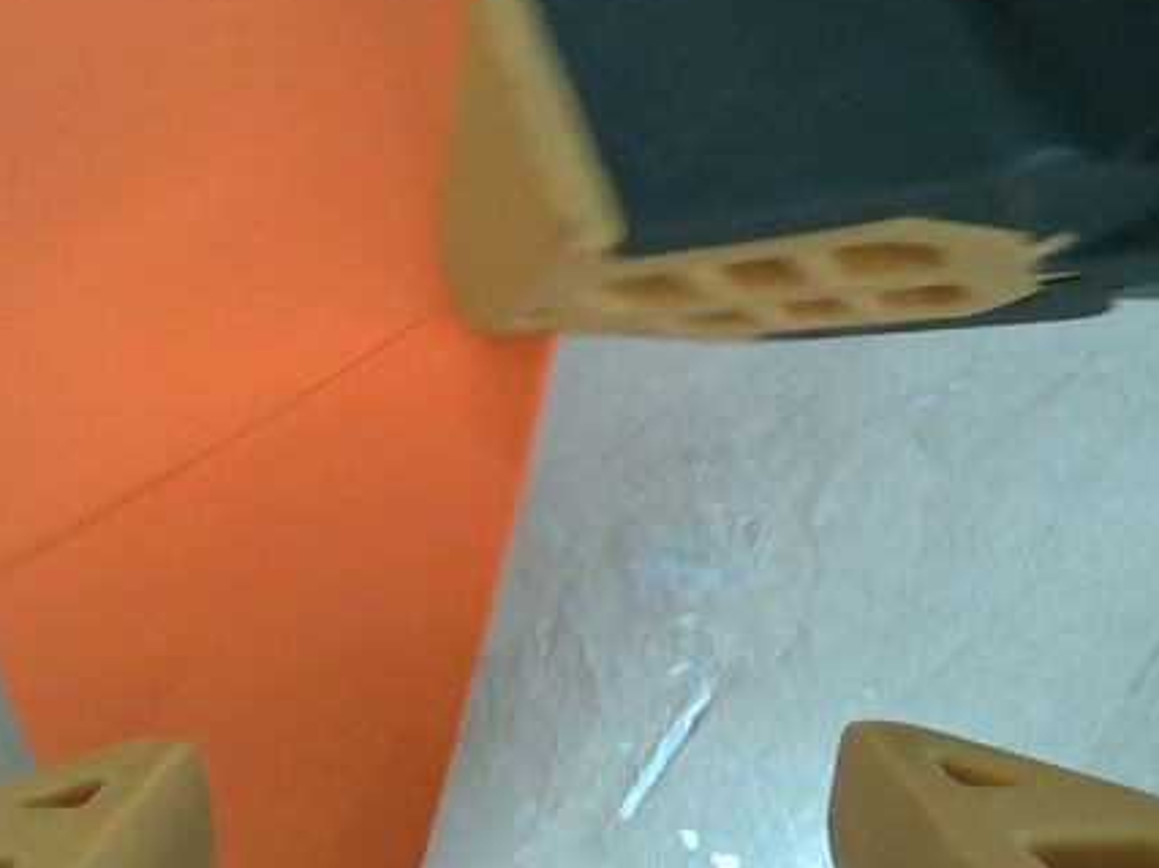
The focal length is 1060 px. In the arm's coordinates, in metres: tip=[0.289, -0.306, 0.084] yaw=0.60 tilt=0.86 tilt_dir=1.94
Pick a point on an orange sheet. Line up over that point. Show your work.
Orange sheet: pixel (99, 82)
Spot straight below the gripper: (412, 782)
Gap right in the image ≈ -0.052 m
Gap up in the image ≈ 0.096 m
Image right, in the arm's axes = (cos(yaw), sin(yaw)) = (cos(0.60), sin(0.60)) = (0.825, 0.565)
Image up, in the arm's axes = (-sin(yaw), cos(yaw)) = (-0.565, 0.825)
Move = gap right × image right + gap up × image up = -0.052 × (0.825, 0.565) + 0.096 × (-0.565, 0.825) = (-0.097, 0.050) m
Goal = tip + move = (0.289, -0.306) + (-0.097, 0.050) = (0.192, -0.256) m
Distance to move = √((-0.097)² + 0.050²) = 0.109 m
Lined up before the move (within 0.02 m)? 0.109 ≥ 0.02, so no
